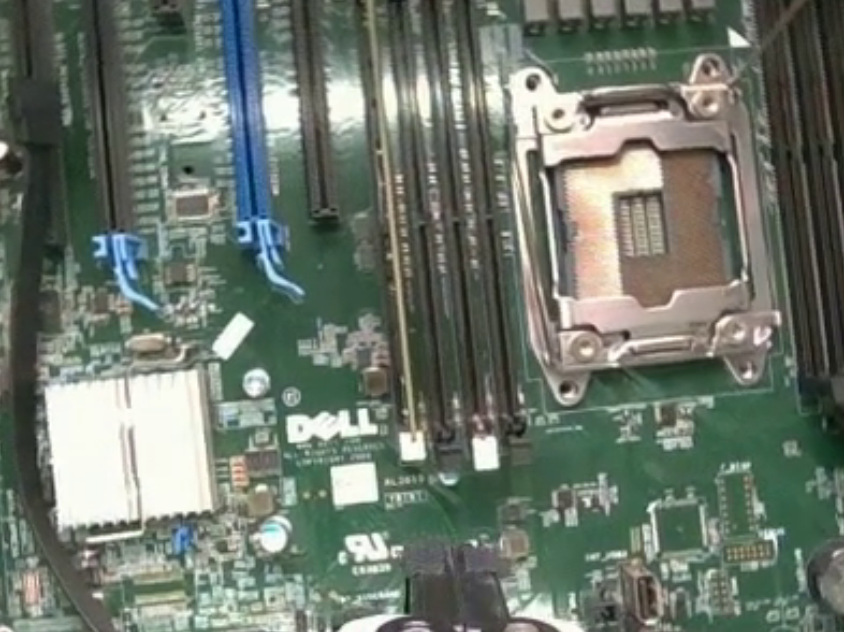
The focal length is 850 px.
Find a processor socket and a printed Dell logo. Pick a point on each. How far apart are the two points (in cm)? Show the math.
Processor socket: at (634, 177), depth ≈ 25.8 cm
Printed Dell logo: at (329, 424), depth ≈ 25.2 cm
Offset in the image plane ≈ 11.9 cm
Depth offset = 25.8 - 25.2 = 0.6 cm
Straight-line distance = √(offset in the image plane² + depth offset²) = √(11.9² + 0.6²) = 11.9 cm
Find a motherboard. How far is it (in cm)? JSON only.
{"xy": [458, 231], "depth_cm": 25.3}
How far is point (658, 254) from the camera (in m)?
0.26
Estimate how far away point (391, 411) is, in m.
0.25
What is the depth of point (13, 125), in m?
0.23
